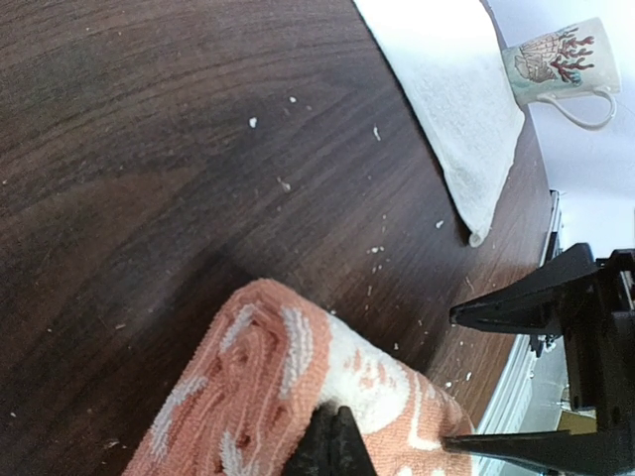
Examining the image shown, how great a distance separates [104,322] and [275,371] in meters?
0.048

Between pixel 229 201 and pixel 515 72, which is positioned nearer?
pixel 229 201

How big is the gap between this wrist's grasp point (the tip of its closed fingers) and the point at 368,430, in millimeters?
14

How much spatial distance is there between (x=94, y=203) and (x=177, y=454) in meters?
0.069

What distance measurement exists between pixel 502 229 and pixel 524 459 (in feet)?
0.693

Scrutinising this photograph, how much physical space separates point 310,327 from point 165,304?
0.043m

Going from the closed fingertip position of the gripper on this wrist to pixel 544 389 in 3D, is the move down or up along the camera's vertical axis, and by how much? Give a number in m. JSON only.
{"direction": "down", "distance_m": 0.171}

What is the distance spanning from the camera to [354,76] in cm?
14.4

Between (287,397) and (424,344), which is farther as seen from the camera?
(424,344)

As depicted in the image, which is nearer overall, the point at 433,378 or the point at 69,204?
the point at 69,204

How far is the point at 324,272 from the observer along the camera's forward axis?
0.418 feet

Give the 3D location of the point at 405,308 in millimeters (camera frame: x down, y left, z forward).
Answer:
(30, -40, 162)

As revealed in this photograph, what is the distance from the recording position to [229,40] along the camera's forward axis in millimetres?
101

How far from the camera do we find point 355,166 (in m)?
0.141

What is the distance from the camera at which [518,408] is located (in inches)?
12.34

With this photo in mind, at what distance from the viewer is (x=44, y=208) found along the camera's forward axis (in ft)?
0.211

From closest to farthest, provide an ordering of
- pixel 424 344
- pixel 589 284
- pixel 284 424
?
pixel 284 424, pixel 589 284, pixel 424 344

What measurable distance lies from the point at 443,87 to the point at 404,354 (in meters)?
0.171

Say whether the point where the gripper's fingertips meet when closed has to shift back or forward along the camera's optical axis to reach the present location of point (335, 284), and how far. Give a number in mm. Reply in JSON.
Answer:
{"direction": "forward", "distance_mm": 38}

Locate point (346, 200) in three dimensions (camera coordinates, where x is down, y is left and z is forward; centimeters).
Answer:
(-1.9, -0.9, 13.6)

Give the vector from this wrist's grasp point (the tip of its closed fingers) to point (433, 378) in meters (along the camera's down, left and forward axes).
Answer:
(0.024, -0.062, 0.088)

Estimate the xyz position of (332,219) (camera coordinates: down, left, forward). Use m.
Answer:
(-0.011, -0.003, 0.131)

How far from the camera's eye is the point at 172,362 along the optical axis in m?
0.087

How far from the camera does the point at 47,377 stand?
62mm

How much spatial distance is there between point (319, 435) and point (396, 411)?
0.043 m

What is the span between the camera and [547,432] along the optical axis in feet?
0.329

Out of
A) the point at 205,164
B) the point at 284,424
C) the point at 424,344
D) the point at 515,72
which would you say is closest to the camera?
the point at 284,424
